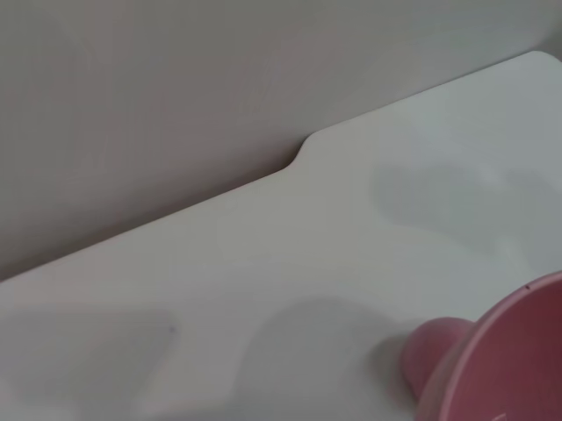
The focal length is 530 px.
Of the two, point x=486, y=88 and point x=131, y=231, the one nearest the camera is point x=131, y=231.
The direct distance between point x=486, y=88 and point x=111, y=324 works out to 463 millimeters.
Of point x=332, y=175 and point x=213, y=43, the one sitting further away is point x=332, y=175.
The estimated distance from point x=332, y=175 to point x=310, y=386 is 187 millimeters.
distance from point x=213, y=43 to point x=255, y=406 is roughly 222 millimeters
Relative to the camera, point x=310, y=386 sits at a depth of 344 millimeters.
